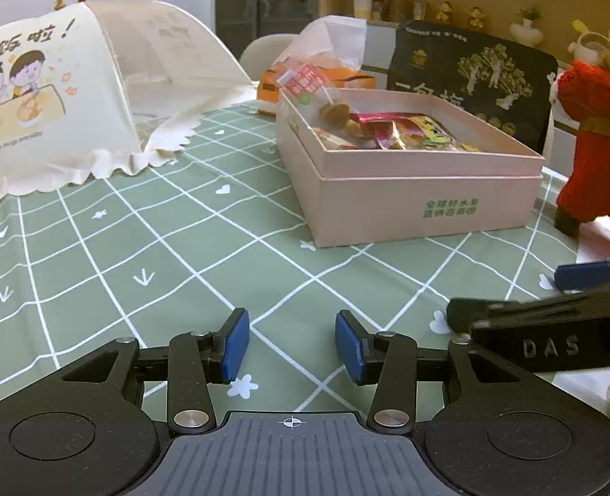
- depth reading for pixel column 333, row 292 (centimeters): 19.1
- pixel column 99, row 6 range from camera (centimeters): 42.0
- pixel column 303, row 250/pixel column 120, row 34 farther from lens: pixel column 120, row 34
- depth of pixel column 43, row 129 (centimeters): 28.6
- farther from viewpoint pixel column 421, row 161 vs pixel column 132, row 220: pixel column 132, row 220
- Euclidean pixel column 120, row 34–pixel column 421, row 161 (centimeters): 61.1
